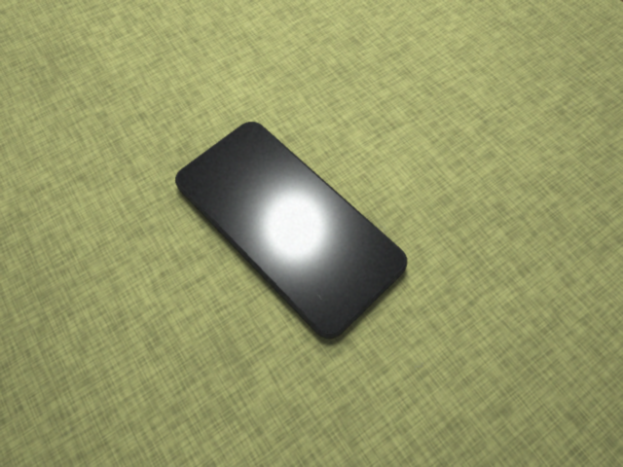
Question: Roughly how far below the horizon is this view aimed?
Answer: 66 deg

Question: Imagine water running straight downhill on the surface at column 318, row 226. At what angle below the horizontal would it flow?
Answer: 0 deg

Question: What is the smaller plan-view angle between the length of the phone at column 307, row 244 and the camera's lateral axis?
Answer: 46 deg

